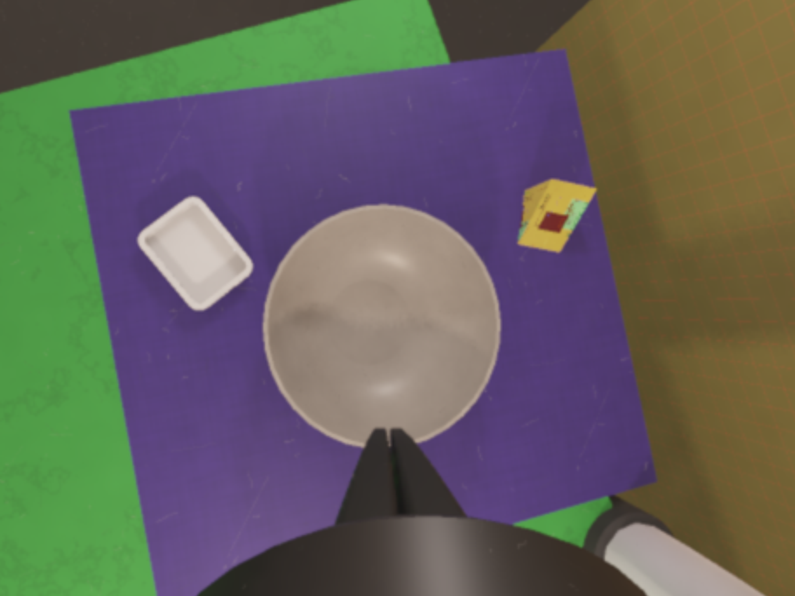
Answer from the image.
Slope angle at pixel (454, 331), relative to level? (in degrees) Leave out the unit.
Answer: 48
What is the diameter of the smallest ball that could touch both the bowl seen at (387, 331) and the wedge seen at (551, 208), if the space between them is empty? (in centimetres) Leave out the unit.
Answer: 9
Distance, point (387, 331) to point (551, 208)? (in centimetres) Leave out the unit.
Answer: 19
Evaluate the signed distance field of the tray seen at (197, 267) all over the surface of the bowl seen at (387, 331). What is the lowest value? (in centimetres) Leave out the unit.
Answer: 4
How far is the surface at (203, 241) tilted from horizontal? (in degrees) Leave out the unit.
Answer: 0
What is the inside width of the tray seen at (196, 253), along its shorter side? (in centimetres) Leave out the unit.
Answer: 5
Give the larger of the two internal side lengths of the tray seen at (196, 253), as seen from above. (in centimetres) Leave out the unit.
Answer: 7
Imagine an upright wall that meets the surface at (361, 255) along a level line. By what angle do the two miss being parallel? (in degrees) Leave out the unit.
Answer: 53
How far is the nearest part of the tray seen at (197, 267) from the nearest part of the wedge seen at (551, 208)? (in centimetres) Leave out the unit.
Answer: 26
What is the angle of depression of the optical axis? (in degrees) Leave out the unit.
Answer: 75
